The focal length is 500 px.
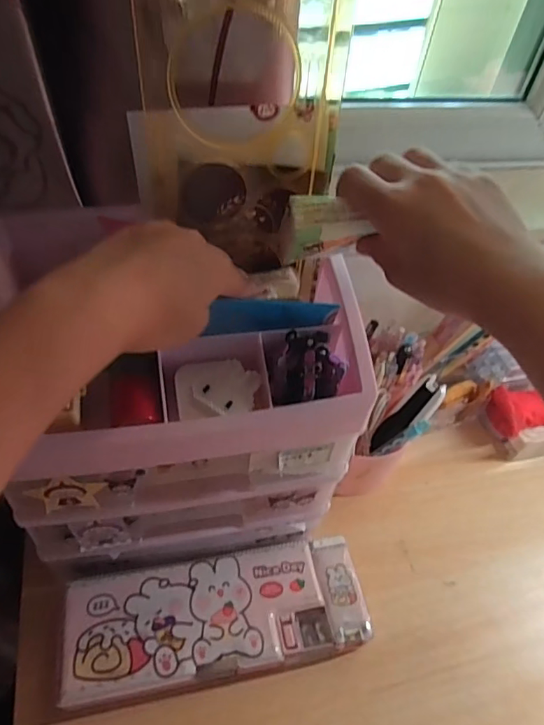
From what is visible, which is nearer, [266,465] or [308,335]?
[308,335]

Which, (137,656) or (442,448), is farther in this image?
(442,448)

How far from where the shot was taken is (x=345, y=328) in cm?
31.7

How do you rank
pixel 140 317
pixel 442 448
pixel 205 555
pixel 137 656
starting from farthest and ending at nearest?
pixel 442 448
pixel 205 555
pixel 137 656
pixel 140 317

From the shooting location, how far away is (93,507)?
33.4cm

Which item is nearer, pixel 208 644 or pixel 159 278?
pixel 159 278

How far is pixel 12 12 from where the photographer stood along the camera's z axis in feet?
0.79

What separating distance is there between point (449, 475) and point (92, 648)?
1.238 ft

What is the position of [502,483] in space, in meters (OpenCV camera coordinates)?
(0.247, 0.130, 0.543)

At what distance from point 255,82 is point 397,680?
0.46 metres

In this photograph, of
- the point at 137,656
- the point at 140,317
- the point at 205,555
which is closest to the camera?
the point at 140,317

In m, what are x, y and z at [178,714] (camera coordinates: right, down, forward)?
(-0.072, 0.272, 0.385)

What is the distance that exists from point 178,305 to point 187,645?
0.943 ft

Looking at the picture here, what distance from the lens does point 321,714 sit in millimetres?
394

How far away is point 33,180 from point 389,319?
32.3 centimetres

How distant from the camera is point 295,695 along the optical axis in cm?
40.0

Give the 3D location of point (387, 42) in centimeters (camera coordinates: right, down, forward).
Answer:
(47.8, -132.3, 209.4)

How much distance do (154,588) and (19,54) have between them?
1.228 feet

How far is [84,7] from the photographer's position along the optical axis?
271 mm

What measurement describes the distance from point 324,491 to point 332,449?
73mm

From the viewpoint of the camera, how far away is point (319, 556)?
0.44 metres

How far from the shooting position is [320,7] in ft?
5.47

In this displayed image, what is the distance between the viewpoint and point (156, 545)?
39.7 cm
